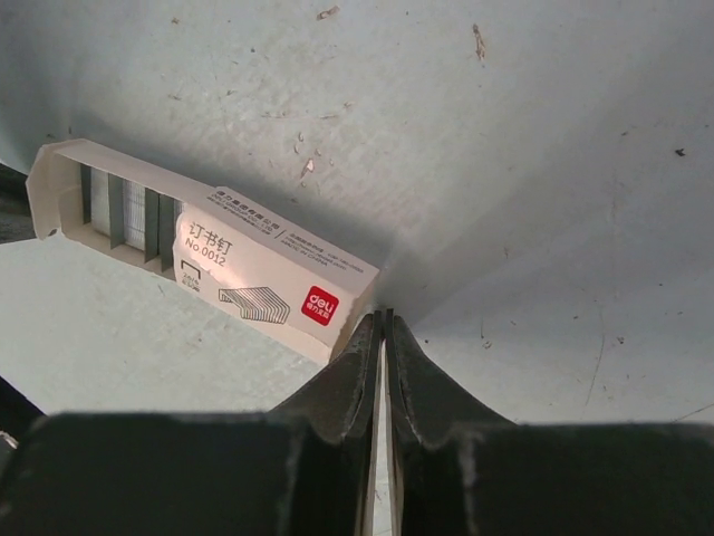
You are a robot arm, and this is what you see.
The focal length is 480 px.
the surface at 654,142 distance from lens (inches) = 4.2
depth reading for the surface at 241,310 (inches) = 5.5
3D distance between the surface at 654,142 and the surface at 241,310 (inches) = 4.5
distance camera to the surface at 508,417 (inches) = 6.1
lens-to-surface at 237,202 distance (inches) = 5.5
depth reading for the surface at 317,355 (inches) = 5.2
